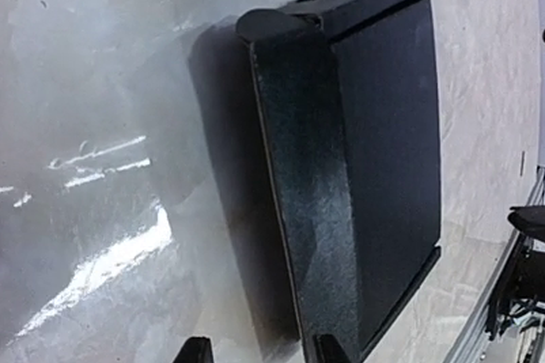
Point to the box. (362, 157)
